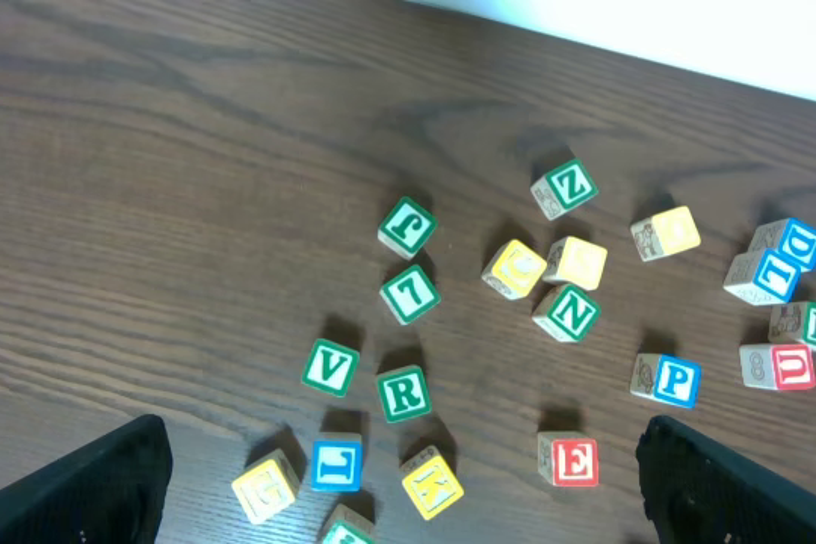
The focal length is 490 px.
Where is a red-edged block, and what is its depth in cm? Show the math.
Position in the image: (791, 355)
Edges: (794, 345), (794, 389)
Size in the image = 389 - 345 = 44 px
Physical size ≈ 3.0 cm
Distance = focal length × physical size / size in the image = 490 × 3.0 / 44 = 33.4 cm
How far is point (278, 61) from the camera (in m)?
0.377
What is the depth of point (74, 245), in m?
0.347
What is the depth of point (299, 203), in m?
0.363
